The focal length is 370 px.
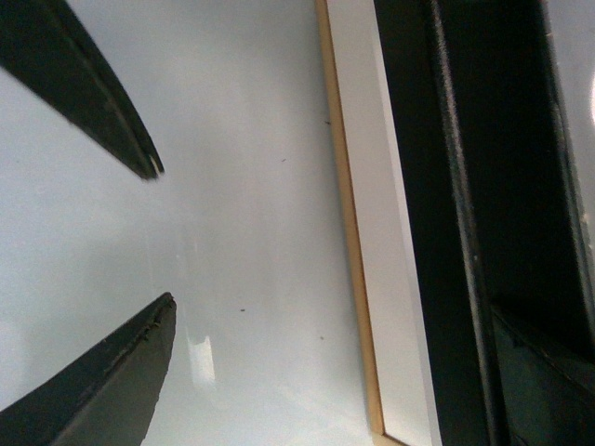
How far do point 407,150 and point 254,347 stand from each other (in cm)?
16.9

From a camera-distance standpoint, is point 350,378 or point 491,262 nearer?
point 491,262

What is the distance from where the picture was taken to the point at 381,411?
9.75 inches

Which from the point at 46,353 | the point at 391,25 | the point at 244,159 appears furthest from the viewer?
the point at 244,159

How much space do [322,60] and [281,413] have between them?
25.0 cm

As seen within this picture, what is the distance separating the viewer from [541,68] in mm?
81

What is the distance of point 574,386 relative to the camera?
0.232ft

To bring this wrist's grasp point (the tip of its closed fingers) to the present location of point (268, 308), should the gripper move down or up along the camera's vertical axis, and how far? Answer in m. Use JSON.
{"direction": "down", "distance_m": 0.029}

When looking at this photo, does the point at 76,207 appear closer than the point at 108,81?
No

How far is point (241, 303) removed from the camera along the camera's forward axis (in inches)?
8.83

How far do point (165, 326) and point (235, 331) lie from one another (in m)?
0.133

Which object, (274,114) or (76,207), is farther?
(274,114)

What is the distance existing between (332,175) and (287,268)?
0.078 m

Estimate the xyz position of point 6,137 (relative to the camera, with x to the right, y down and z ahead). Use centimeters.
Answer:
(-13.4, -4.2, 16.9)

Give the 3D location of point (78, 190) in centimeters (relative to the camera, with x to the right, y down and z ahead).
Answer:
(-10.9, -1.9, 18.3)

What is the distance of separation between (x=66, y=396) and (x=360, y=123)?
0.213 m

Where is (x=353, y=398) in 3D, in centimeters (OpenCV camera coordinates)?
(4.0, 12.2, 26.3)

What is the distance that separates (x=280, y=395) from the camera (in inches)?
9.13

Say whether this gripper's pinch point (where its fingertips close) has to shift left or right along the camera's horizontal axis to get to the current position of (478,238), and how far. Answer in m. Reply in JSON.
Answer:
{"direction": "right", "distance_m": 0.037}

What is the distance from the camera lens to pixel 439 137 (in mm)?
89

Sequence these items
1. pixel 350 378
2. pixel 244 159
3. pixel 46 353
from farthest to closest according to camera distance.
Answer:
pixel 350 378
pixel 244 159
pixel 46 353

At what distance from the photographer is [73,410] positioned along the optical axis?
0.062 meters

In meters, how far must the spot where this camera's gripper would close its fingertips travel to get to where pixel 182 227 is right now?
0.134

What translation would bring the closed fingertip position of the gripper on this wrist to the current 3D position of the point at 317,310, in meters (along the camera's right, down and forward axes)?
(0.006, 0.035, 0.153)

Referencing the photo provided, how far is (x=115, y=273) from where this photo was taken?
0.188 m

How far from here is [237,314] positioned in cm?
22.2

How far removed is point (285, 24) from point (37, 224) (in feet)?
0.679
